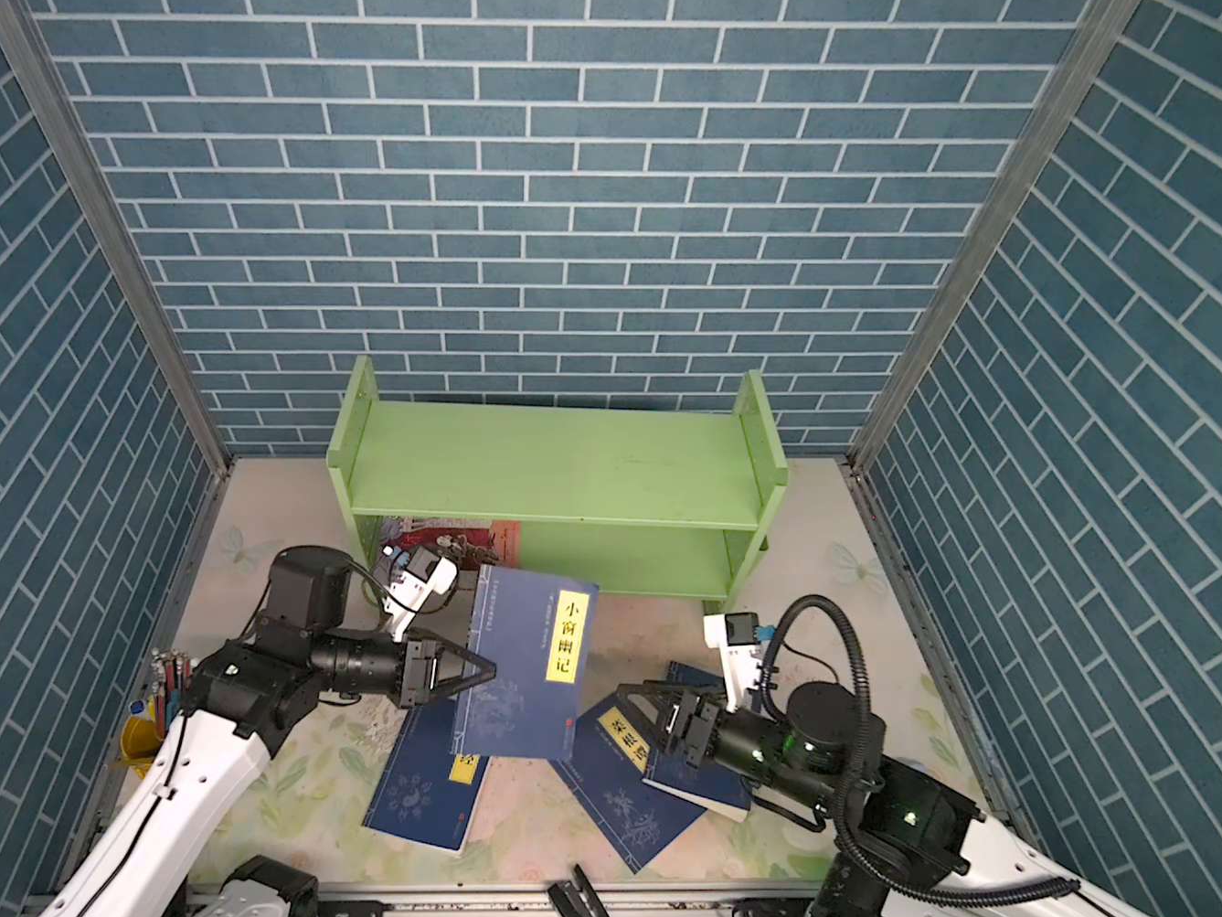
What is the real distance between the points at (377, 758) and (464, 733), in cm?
29.1
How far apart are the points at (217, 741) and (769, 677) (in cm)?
47.2
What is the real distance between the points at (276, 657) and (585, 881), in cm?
46.0
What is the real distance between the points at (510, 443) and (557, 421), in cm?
7.7
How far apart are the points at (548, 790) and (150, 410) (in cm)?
84.1
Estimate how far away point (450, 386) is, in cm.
117.0
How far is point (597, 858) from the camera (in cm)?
81.4
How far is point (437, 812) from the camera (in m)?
0.829
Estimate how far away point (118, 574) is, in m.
0.974
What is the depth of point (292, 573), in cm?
55.3
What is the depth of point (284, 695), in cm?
52.0
